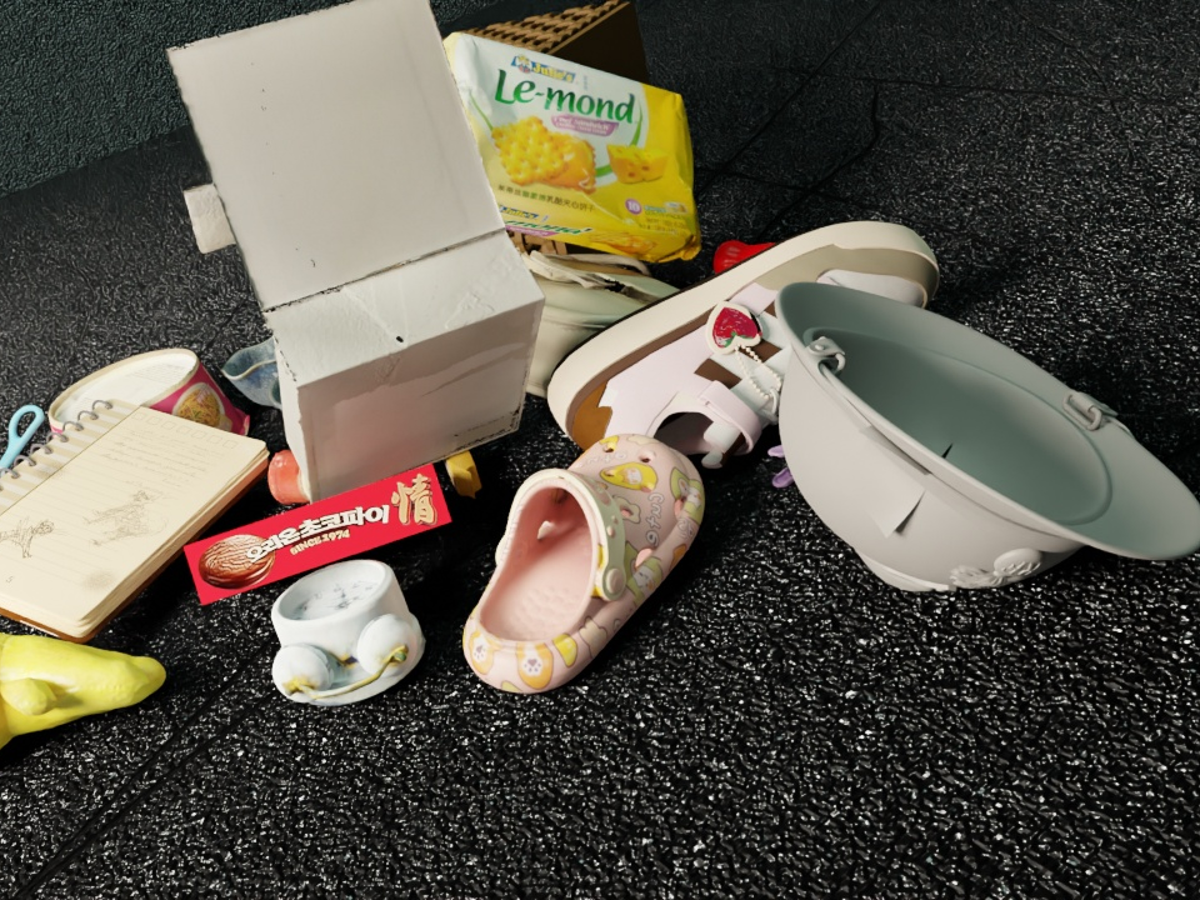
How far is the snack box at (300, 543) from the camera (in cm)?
73.1
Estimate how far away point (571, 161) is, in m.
0.921
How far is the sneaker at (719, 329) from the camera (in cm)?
78.0
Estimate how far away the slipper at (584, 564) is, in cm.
65.4
